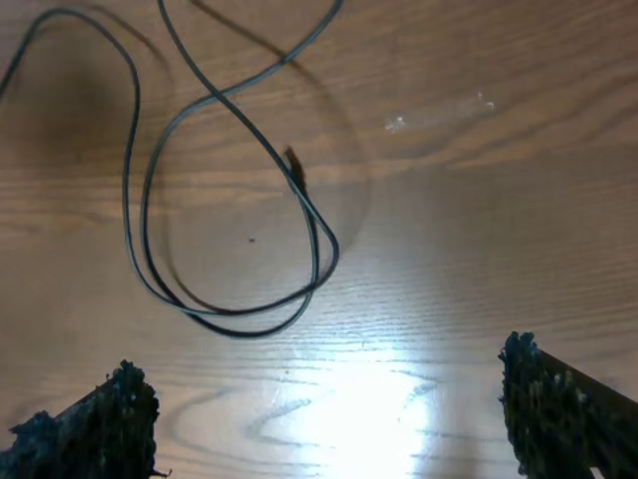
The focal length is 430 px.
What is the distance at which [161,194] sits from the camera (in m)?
0.408

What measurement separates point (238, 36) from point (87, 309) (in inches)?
12.35

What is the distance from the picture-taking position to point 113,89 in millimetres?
402

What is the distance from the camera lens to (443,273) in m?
0.361

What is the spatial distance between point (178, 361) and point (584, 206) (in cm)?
38.7

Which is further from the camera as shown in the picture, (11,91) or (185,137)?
(11,91)

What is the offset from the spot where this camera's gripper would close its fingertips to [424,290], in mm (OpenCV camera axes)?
(91, 9, 272)

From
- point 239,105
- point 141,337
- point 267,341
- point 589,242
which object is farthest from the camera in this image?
point 141,337

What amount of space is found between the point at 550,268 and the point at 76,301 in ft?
1.489

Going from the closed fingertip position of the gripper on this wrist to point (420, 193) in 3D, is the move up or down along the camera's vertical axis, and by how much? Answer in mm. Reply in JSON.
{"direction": "up", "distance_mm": 72}

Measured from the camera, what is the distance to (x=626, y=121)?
315 millimetres

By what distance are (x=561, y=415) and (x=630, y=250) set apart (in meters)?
0.321

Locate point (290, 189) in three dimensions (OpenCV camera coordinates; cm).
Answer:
(-2.5, -4.4, 37.9)

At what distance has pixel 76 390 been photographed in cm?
46.8

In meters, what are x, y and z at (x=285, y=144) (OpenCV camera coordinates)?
(-0.029, -0.082, 0.374)

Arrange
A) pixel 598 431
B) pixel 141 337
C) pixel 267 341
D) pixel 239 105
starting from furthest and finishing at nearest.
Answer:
pixel 141 337 → pixel 267 341 → pixel 239 105 → pixel 598 431

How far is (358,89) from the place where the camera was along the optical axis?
0.353 m

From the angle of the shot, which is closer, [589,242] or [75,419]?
[75,419]

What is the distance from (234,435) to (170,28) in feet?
1.287

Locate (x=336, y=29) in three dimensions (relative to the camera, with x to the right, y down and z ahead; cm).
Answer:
(1.5, -17.1, 35.0)

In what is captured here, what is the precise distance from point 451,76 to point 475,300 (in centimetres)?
18.0

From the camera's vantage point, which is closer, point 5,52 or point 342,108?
point 342,108

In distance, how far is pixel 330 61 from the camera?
355mm

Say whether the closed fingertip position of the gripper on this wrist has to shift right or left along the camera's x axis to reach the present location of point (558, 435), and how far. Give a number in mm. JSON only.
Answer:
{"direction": "right", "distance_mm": 38}

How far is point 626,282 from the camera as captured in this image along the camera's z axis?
0.331 m

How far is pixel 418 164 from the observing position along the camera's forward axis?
35.2 cm

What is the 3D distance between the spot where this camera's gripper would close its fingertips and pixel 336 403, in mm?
329
